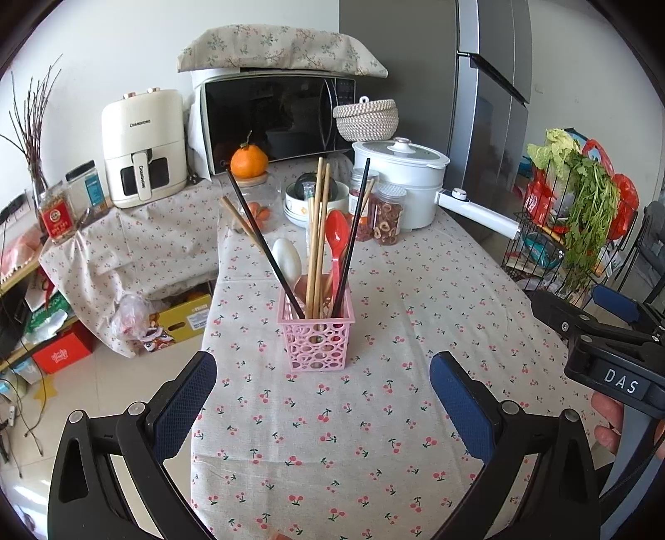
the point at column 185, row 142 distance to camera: 55.1 centimeters
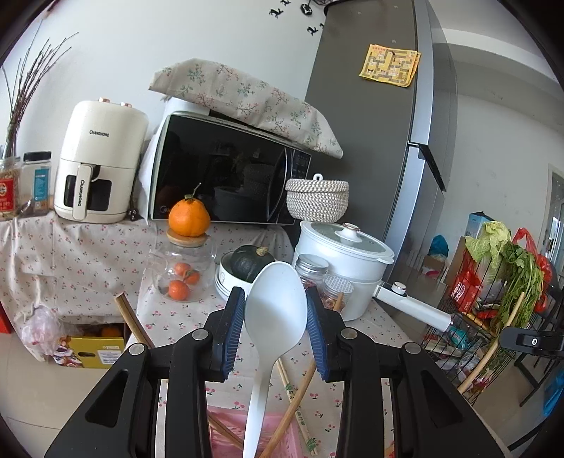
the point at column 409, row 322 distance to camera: 97.8 centimeters
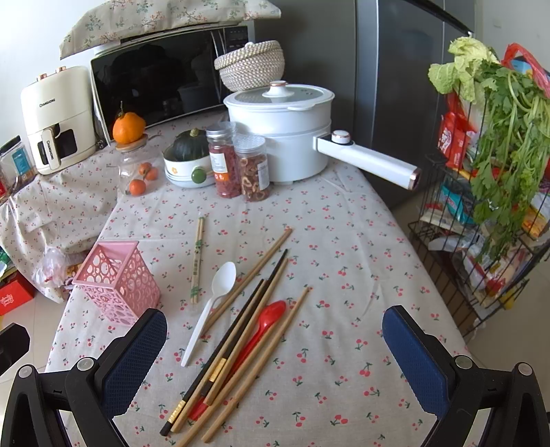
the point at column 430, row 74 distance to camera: 31.1 centimeters
